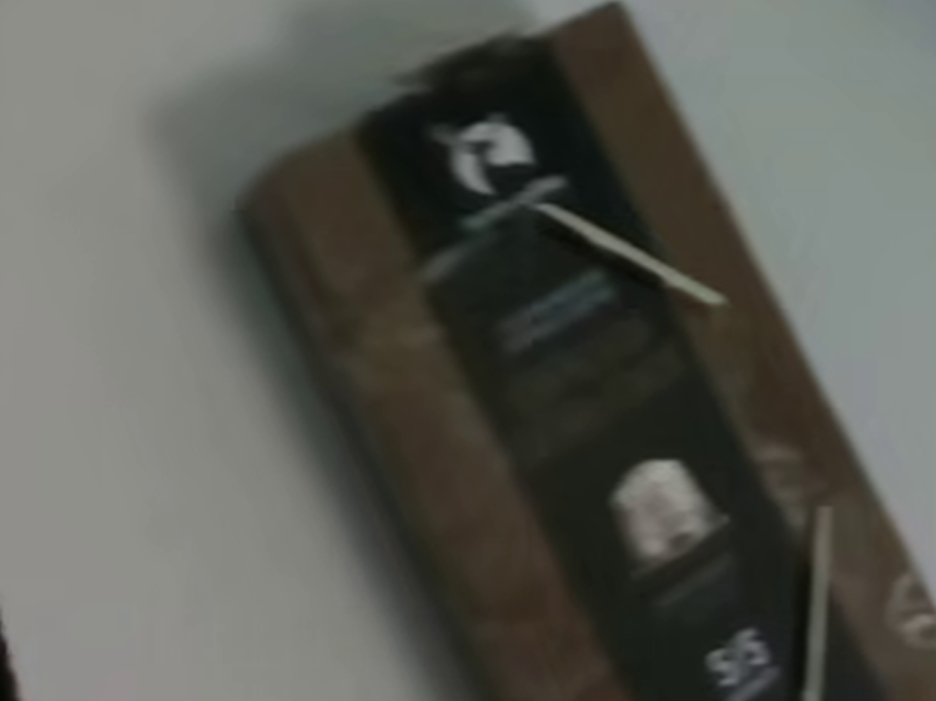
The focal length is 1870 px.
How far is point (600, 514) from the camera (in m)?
0.28
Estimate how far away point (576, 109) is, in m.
0.30
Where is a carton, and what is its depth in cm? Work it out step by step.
Location: (622, 455)
Edge pixels: (427, 588), (816, 385)
Size in pixels = sqrt((816 - 427)^2 + (588 - 385)^2) = 439 px
Physical size ≈ 6.8 cm
Distance from the camera = focal length * physical size / size in pixels = 1870 * 6.8 / 439 = 29.0 cm
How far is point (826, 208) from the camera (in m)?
0.34
